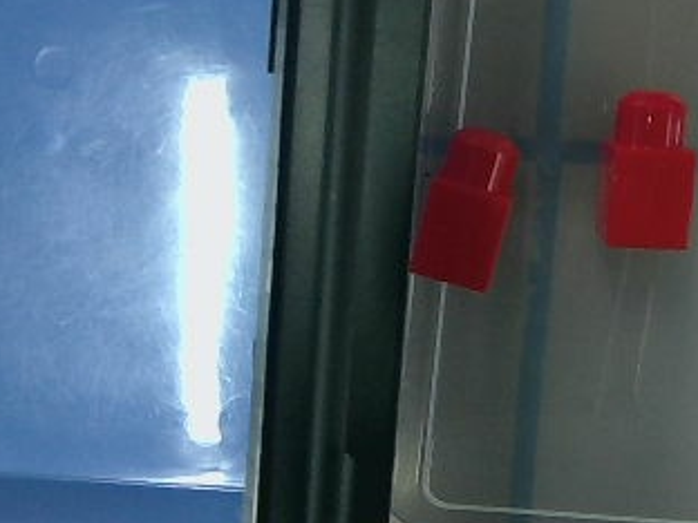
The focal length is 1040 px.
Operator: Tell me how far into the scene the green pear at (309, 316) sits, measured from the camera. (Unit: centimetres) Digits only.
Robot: Not in the image
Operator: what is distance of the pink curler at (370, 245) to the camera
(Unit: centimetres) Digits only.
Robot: No pink curler in view
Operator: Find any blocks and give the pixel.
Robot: (649, 173)
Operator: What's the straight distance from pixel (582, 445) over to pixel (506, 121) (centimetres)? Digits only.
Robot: 14.0
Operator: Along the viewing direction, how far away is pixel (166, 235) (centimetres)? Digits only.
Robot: 42.3
